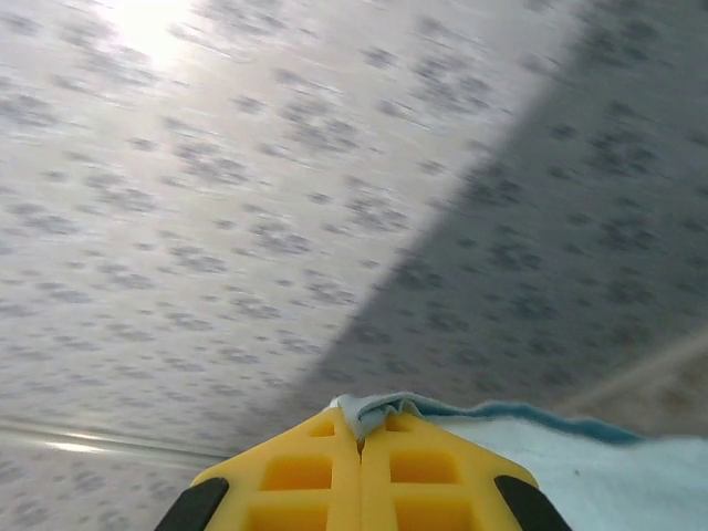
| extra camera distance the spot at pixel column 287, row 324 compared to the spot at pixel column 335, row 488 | 41.1 centimeters |
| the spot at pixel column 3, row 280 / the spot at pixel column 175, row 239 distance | 21.2 centimeters |
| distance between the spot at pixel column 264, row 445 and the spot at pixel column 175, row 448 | 88.5 centimeters |
